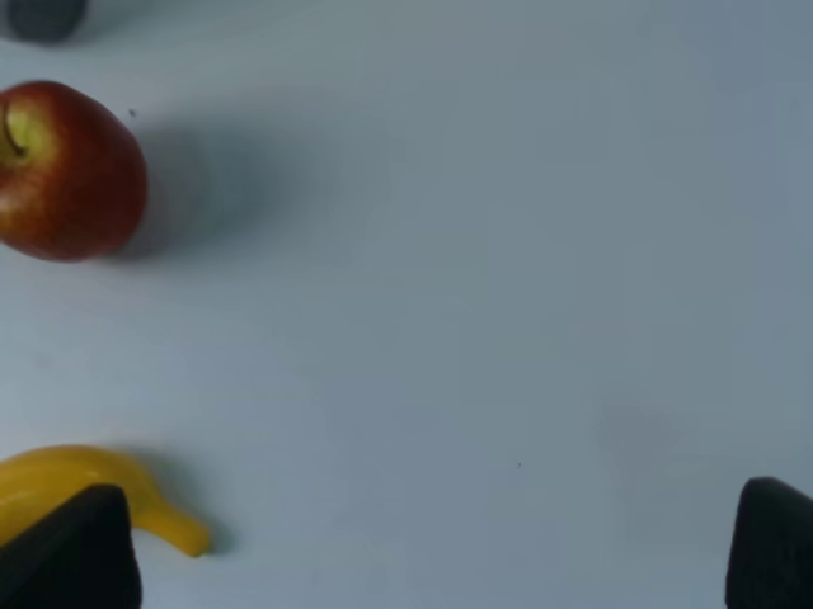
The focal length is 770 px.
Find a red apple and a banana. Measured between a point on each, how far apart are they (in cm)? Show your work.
Red apple: pixel (71, 164), depth ~ 33.3 cm
Banana: pixel (41, 478), depth ~ 34.9 cm
Gap across the image ~ 13.9 cm
Depth gap = 34.9 - 33.3 = 1.6 cm
Straight-line distance = sqrt(gap across the image**2 + depth gap**2) = sqrt(13.9**2 + 1.6**2) = 14.0 cm
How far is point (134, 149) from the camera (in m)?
0.36
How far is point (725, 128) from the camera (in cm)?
38.9
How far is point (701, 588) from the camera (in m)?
0.35
